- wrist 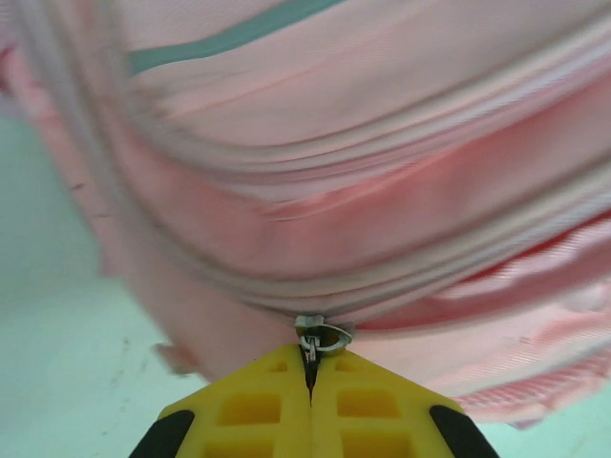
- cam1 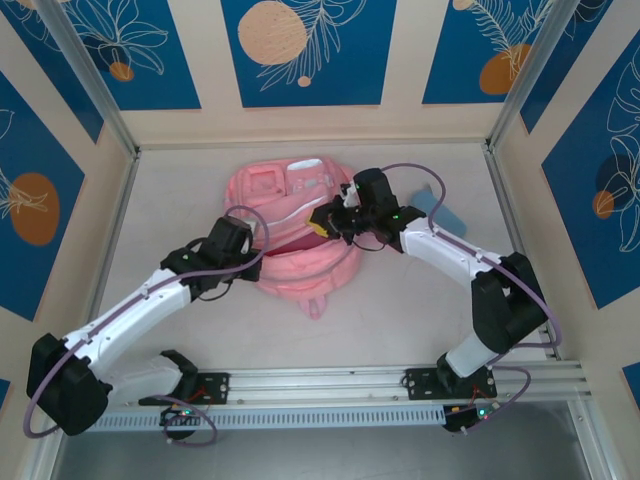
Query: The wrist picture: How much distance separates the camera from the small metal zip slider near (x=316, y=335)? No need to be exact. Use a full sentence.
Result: Looking through the camera, the small metal zip slider near (x=316, y=335) is about 12 centimeters away.
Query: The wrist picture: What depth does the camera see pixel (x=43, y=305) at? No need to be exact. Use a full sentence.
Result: The range from the camera to pixel (x=43, y=305) is 21 centimeters.
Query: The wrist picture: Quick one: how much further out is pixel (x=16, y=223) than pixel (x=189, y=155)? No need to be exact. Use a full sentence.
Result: How much farther pixel (x=16, y=223) is than pixel (x=189, y=155) from the camera: 4 centimeters.
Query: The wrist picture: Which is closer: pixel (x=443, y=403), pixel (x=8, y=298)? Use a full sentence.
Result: Comparing pixel (x=443, y=403) and pixel (x=8, y=298), the smaller distance from the camera belongs to pixel (x=443, y=403).
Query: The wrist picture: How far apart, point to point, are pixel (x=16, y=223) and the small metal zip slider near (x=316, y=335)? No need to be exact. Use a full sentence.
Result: The real-world distance between pixel (x=16, y=223) and the small metal zip slider near (x=316, y=335) is approximately 19 centimeters.
